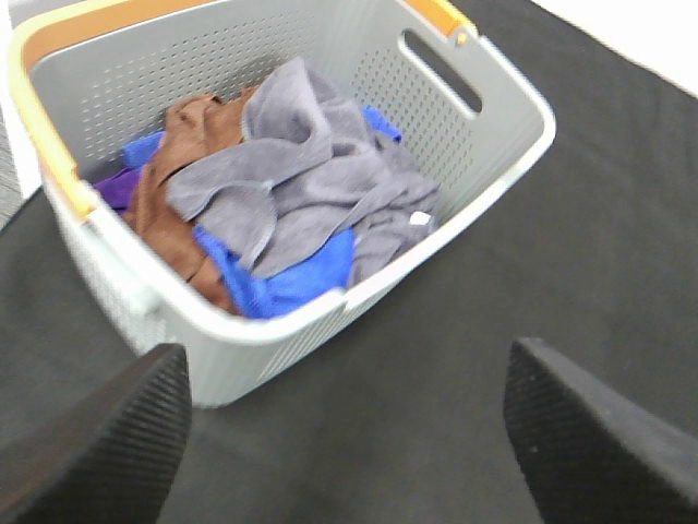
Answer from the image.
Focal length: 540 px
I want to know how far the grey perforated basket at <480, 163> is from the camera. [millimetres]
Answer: 543 millimetres.
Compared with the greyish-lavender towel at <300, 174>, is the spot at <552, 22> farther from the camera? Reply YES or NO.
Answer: YES.
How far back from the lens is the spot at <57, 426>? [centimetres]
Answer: 8.2 centimetres.
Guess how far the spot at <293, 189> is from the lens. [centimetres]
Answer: 47.2 centimetres.
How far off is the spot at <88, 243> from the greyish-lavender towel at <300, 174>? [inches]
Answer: 7.9 inches.
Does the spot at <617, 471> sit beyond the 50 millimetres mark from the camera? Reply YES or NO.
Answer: YES.
